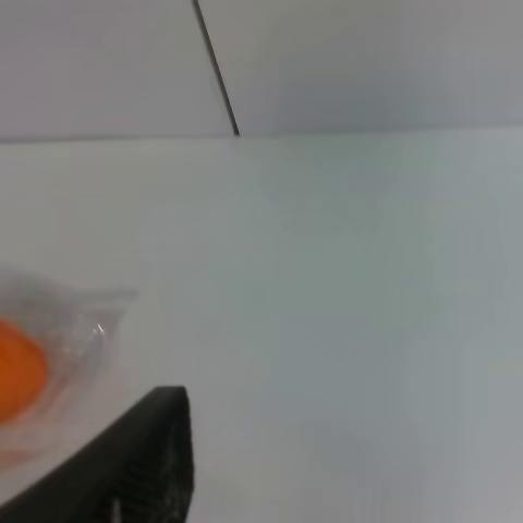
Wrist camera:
Looking through the camera, the bag @ (59, 332) is about 504 mm away.
To line up with the bag @ (59, 332), the gripper must shift left.
